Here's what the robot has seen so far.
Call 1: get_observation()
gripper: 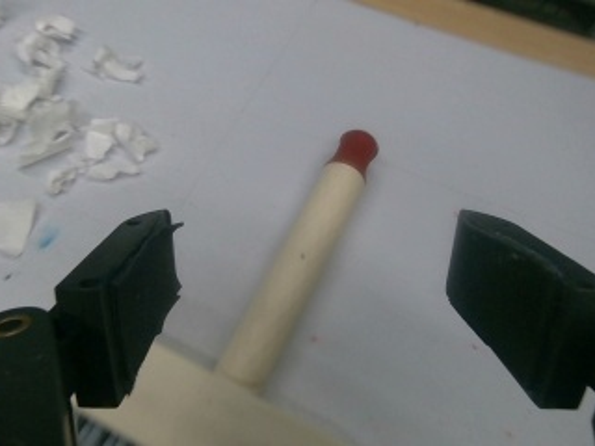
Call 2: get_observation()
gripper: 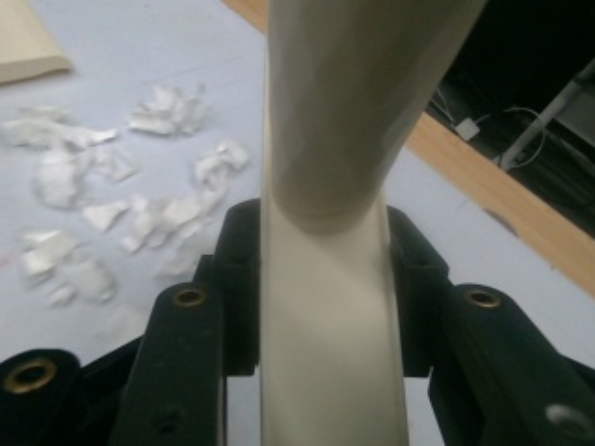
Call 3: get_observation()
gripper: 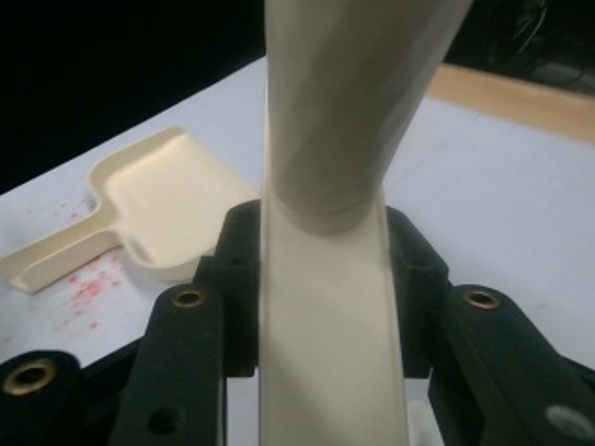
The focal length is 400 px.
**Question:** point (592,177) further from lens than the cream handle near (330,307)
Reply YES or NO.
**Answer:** YES

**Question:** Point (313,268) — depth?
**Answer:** 87 mm

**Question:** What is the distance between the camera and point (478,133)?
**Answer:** 329 mm

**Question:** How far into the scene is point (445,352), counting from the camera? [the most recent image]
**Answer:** 75 mm

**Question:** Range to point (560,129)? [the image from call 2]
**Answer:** 1427 mm

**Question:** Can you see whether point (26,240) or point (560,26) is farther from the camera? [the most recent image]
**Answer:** point (560,26)

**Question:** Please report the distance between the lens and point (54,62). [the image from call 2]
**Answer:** 293 mm

